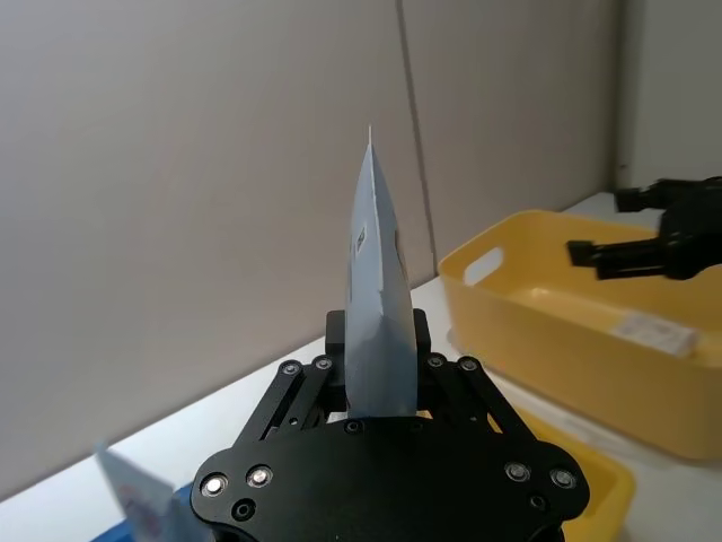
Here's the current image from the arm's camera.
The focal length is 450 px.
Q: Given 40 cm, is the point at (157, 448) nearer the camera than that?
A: no
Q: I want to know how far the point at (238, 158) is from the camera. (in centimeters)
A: About 50 cm from the camera.
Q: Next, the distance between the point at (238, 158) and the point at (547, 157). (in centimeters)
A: That's roughly 60 cm.
